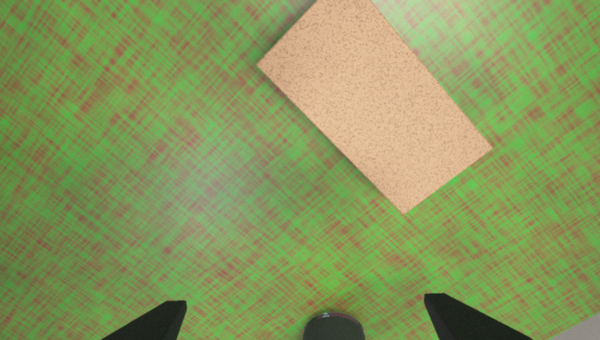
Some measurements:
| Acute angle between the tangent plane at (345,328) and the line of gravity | 0 deg |
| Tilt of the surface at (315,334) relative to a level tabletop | 90 deg |
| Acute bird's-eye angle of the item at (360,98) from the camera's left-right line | 46 deg |
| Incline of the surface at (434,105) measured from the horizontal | 0 deg |
